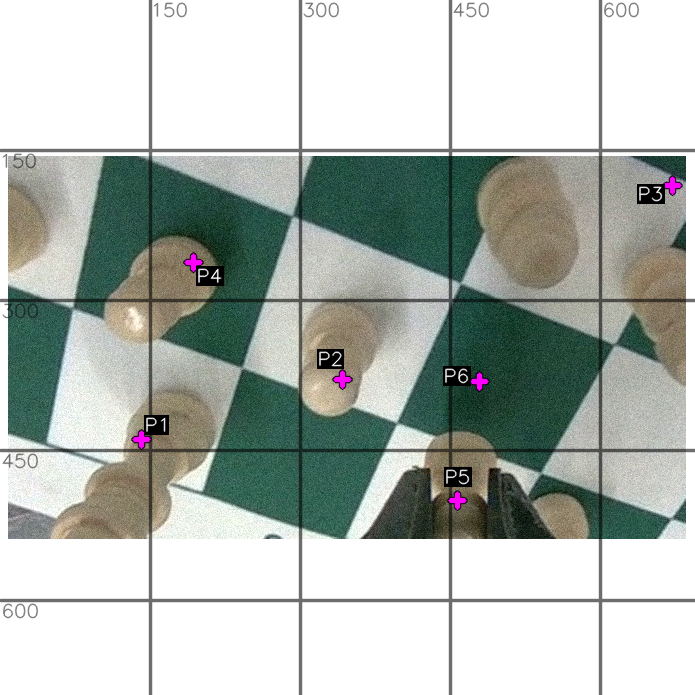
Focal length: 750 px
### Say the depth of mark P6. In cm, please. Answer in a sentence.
Mark P6 appears at a camera distance of 17 cm.

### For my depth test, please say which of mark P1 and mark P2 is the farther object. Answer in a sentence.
Between mark P1 and mark P2, the greater distance from the camera belongs to mark P1.

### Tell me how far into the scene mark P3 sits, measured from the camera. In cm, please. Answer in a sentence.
Relative to the camera, mark P3 sits at a depth of 14 cm.

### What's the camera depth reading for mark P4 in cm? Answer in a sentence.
In this image, the depth of mark P4 is roughly 15 cm.

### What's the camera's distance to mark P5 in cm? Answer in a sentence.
The image puts mark P5 at a depth of 14 cm.

